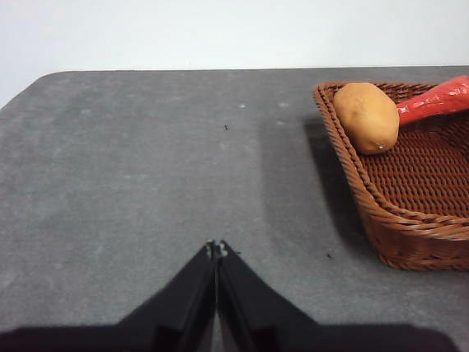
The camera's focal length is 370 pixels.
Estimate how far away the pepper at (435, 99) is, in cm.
42.5
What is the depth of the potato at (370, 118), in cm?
40.5
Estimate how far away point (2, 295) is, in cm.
26.6
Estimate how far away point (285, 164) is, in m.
0.418
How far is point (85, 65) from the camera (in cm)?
71.3
